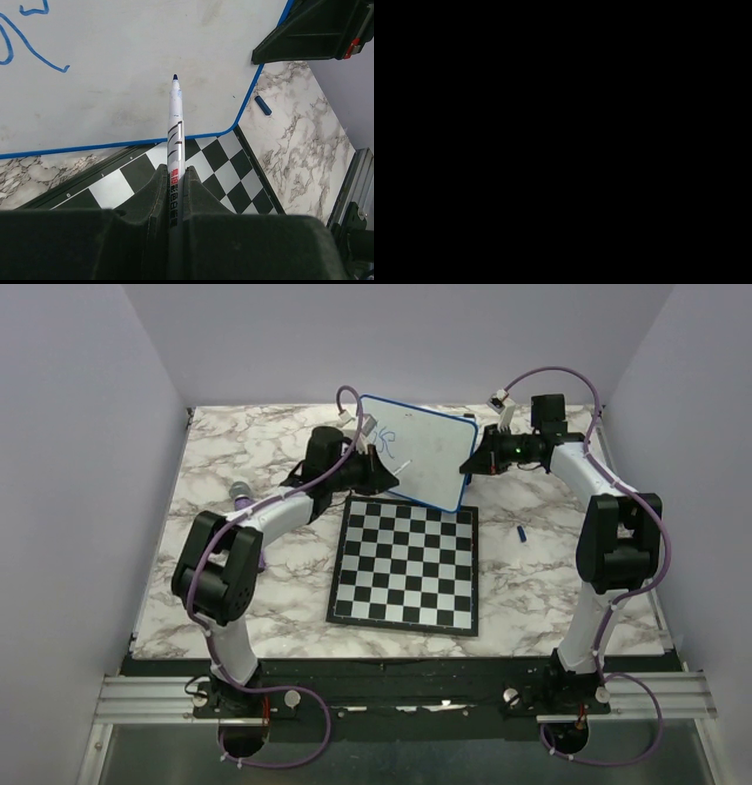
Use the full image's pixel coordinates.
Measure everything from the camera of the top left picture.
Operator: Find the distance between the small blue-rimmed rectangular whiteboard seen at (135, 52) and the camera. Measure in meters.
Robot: 0.179 meters
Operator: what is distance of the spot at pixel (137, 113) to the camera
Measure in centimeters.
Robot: 21.9 centimeters
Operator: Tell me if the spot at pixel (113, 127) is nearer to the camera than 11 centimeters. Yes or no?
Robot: No
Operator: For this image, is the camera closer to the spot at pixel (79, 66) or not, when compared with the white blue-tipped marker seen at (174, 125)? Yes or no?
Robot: No
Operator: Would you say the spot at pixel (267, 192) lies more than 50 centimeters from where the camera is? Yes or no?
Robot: No
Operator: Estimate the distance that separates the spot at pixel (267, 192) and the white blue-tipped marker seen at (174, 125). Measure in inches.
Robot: 11.0 inches
